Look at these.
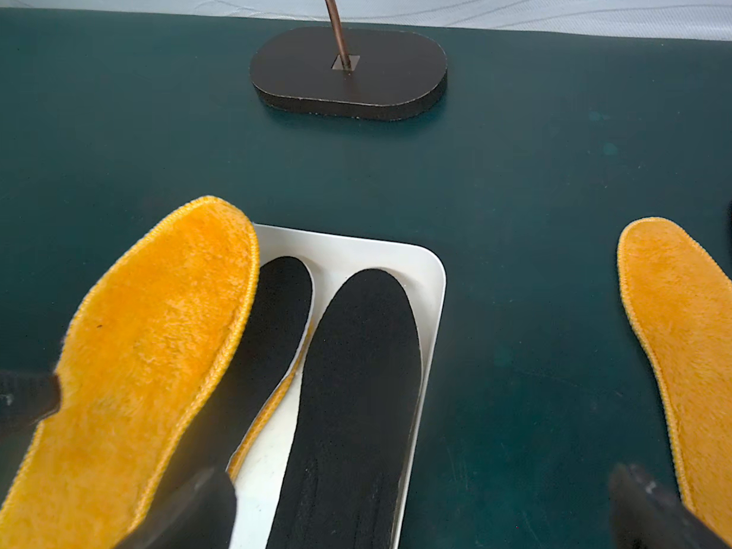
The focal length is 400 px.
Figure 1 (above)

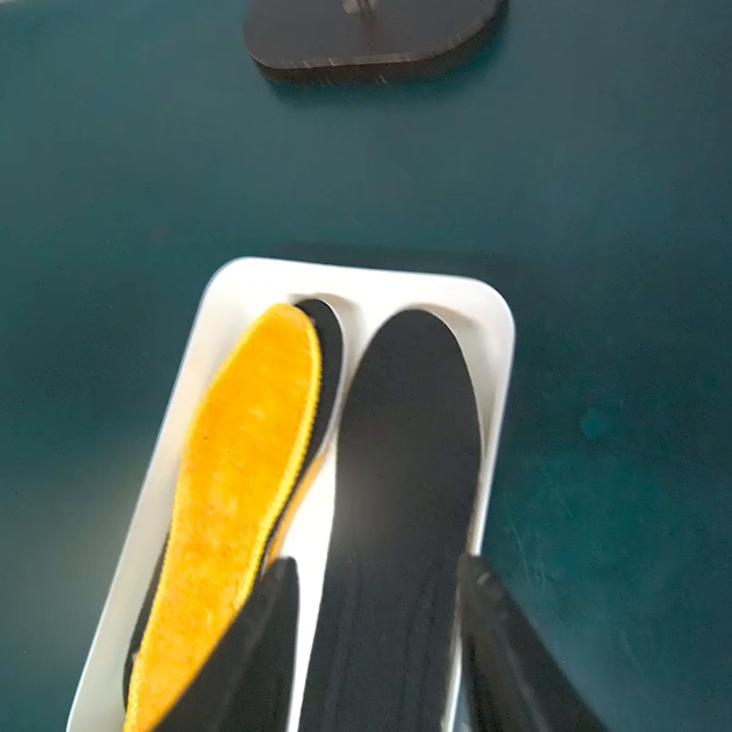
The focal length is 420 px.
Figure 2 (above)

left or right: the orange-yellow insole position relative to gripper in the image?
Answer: left
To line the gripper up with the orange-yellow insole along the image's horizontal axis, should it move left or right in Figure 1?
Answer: right
